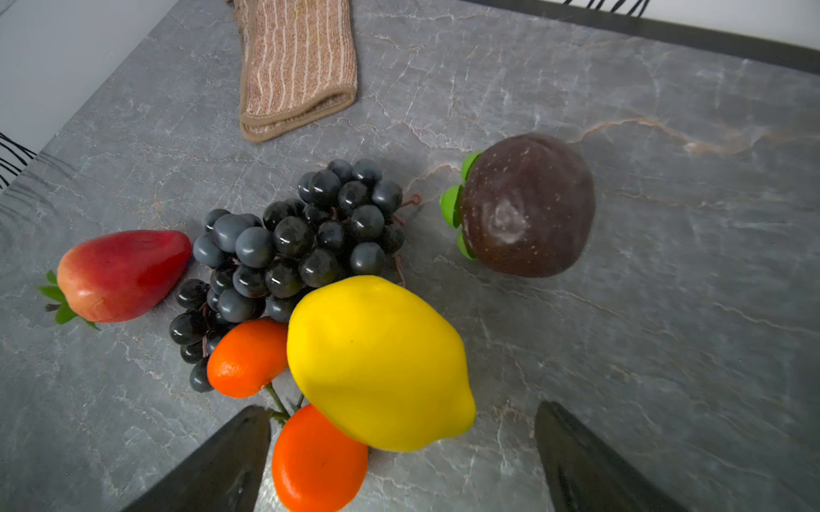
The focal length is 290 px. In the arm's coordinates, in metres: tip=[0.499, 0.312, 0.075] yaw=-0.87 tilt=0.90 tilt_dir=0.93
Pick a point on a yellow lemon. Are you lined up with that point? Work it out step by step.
Yellow lemon: at (378, 363)
Where the gripper would land, going straight down: (402, 415)
Gap right in the image ≈ -0.008 m
Gap up in the image ≈ 0.016 m
Image right, in the arm's axes = (cos(yaw), sin(yaw)) = (cos(-0.87), sin(-0.87)) = (0.645, -0.764)
Image up, in the arm's axes = (-sin(yaw), cos(yaw)) = (0.764, 0.645)
Move = gap right × image right + gap up × image up = -0.008 × (0.645, -0.764) + 0.016 × (0.764, 0.645) = (0.007, 0.016) m
Goal = tip + move = (0.499, 0.312) + (0.007, 0.016) = (0.506, 0.328) m
Distance to move = √(0.007² + 0.016²) = 0.017 m
Lined up (within 0.02 m)? 0.017 < 0.02, so yes
